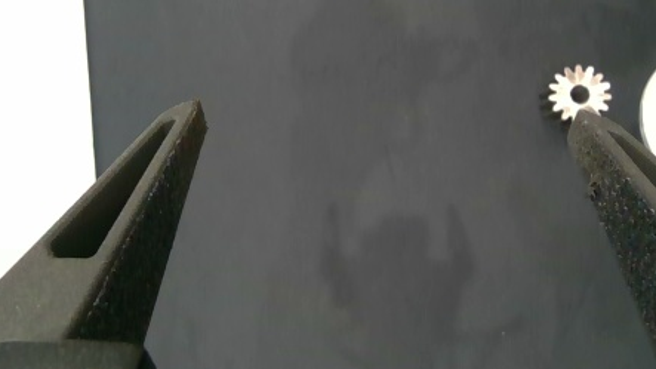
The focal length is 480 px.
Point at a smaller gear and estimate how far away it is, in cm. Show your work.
Location: (579, 89)
Opposite edges: (548, 98), (609, 84)
Span in the image = √((609 - 548)² + (98 - 84)²) = 63 px
Actual span ≈ 5.0 cm
Distance = focal length × actual span / span in the image = 480 × 5.0 / 63 = 38.1 cm
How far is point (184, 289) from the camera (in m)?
0.45
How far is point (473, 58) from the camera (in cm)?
44.4
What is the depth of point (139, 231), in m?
0.09
